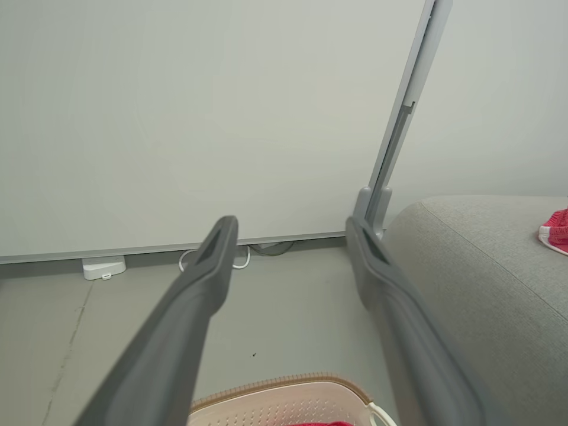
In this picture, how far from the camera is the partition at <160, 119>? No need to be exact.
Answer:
60 centimeters
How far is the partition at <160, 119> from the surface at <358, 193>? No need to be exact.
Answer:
56 centimeters
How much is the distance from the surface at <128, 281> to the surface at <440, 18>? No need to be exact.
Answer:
101 centimeters
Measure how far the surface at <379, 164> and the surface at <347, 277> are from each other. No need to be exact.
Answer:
35 centimeters
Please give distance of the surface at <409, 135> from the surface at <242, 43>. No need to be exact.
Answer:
52 centimeters
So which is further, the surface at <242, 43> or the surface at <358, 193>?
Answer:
The surface at <358, 193>
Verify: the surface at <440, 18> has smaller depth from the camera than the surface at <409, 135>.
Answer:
Yes
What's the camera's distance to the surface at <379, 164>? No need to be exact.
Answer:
83 centimeters
